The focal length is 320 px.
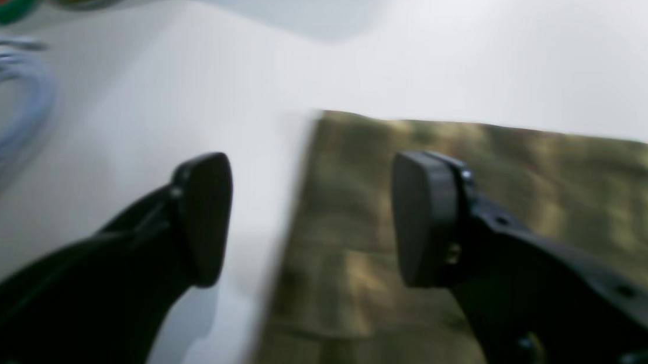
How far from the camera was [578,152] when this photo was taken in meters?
0.201

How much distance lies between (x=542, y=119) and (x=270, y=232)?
19.9 centimetres

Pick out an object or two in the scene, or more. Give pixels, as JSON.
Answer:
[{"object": "t-shirt", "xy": [495, 194]}]

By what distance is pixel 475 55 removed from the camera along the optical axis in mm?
236

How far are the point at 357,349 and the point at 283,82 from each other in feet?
0.645

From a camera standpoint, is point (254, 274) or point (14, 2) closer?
point (254, 274)

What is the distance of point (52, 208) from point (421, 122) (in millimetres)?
283

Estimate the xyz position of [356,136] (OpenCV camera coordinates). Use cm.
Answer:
(2.3, -3.2, 22.5)

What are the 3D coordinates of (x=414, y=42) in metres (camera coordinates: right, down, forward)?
(0.069, -0.106, 0.245)

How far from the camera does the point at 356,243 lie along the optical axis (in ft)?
0.666

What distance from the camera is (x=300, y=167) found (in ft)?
0.742

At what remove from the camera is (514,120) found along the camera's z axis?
0.218m

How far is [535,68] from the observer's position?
22.7 cm

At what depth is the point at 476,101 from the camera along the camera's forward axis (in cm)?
22.5

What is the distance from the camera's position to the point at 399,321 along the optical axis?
184mm

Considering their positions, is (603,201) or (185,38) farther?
(185,38)

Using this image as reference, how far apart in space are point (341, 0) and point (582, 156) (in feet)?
0.693

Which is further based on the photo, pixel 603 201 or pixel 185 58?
pixel 185 58
